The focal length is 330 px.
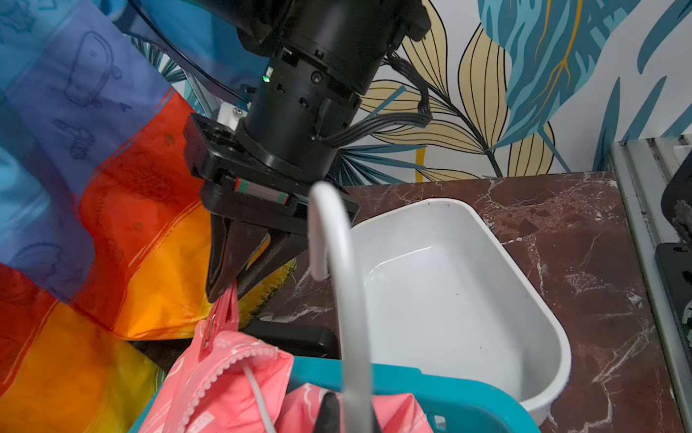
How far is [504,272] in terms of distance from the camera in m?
0.31

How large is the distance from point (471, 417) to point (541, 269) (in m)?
0.24

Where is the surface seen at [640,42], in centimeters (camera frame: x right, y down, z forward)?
(36.8, -20.4, 41.4)

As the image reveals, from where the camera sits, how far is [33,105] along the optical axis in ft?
0.61

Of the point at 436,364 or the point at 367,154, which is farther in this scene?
the point at 367,154

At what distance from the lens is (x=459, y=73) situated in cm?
51.7

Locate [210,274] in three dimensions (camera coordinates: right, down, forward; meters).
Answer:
(-0.085, 0.034, 0.207)

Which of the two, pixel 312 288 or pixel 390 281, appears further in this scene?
pixel 312 288

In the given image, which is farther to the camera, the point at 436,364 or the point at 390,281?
the point at 390,281

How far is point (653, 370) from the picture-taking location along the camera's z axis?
25.8 cm

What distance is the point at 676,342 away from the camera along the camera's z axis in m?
0.27

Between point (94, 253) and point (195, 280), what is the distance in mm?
71

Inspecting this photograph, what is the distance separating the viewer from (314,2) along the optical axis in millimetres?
163

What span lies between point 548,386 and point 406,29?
23.4cm

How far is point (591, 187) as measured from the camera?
0.44 metres

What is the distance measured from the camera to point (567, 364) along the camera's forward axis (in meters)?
0.22

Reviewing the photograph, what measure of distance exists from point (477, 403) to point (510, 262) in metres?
0.15
